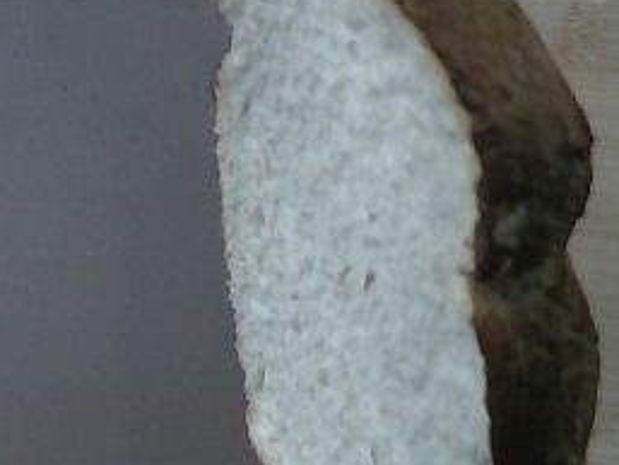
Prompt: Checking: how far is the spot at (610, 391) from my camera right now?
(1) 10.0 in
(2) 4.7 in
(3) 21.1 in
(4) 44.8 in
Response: (1)

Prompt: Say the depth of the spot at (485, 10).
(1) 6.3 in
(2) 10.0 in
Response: (1)

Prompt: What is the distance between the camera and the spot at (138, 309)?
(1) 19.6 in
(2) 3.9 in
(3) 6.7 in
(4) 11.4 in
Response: (4)

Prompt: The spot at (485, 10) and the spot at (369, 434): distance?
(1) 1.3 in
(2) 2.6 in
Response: (2)

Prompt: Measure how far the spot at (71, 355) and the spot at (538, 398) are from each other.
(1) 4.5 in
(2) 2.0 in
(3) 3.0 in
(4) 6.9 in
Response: (4)

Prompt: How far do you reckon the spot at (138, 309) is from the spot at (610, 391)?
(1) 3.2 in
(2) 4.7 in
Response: (2)

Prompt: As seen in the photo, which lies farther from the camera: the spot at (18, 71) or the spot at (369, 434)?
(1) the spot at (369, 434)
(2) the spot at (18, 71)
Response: (2)

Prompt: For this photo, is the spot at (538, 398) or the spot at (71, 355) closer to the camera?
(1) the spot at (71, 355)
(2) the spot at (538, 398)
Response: (2)

